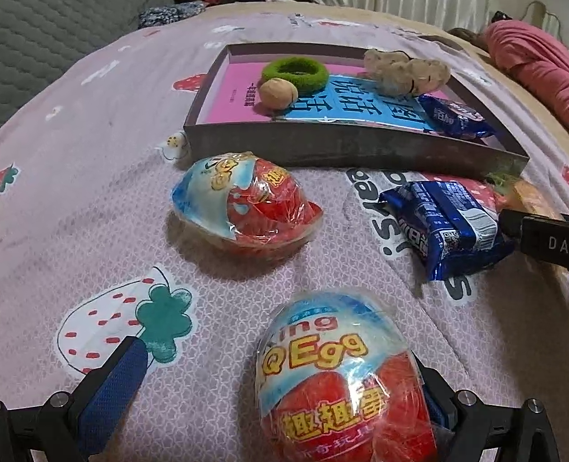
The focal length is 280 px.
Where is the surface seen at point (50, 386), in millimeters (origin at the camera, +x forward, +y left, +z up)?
(80, 109, -70)

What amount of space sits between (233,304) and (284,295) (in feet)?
0.077

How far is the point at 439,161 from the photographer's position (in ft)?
0.629

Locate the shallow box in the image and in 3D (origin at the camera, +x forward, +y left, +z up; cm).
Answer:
(356,147), at (18.7, -5.0, 5.9)

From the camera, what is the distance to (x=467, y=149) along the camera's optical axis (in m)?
0.181

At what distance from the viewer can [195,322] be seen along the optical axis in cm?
11.2

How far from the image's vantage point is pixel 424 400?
0.063 m

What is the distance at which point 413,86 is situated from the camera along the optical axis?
0.849 feet

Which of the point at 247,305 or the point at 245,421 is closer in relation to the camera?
the point at 245,421

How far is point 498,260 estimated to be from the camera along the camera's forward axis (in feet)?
0.424

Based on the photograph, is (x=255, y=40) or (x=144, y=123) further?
(x=255, y=40)

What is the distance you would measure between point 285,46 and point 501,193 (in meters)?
0.306

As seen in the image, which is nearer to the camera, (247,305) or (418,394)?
(418,394)

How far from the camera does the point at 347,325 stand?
0.256 feet

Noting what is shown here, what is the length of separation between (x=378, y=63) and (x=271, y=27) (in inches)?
13.30

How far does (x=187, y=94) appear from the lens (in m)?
0.267

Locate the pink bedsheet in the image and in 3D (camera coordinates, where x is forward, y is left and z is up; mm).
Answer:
[43, 229], at (138, 163, 6)

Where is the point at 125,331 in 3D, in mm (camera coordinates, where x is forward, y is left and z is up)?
(104, 71, -44)

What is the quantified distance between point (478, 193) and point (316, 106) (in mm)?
163
